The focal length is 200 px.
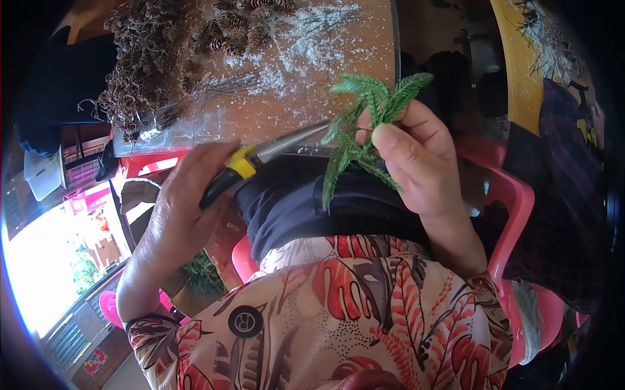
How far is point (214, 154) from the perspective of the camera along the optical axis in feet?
0.510

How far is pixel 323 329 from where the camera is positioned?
6.51 inches

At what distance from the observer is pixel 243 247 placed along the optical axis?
426 mm

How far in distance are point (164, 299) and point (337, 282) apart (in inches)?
36.70

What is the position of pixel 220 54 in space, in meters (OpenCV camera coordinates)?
(-0.142, -0.234, 0.233)

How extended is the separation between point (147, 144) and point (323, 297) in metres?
0.475

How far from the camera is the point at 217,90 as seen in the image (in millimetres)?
255

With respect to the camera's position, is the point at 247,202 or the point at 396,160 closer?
the point at 396,160

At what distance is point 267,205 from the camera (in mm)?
395

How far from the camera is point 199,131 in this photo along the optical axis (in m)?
0.290

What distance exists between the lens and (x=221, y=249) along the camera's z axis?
47.5cm

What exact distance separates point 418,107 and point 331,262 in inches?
6.90

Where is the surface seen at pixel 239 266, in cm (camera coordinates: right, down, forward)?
(-15.9, 15.1, 41.9)

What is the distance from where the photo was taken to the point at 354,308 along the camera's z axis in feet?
0.564

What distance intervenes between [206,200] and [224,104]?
0.187 m

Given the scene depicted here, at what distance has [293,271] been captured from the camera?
213mm

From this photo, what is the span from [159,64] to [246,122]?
245 mm

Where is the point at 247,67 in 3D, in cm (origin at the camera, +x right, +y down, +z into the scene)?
(-9.0, -19.4, 23.3)

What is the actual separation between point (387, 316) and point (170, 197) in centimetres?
22.6
